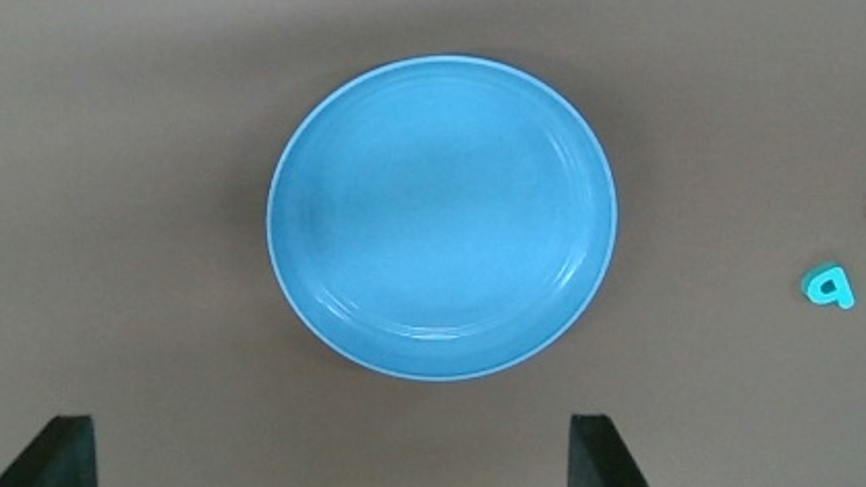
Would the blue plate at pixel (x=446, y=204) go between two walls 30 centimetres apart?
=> yes
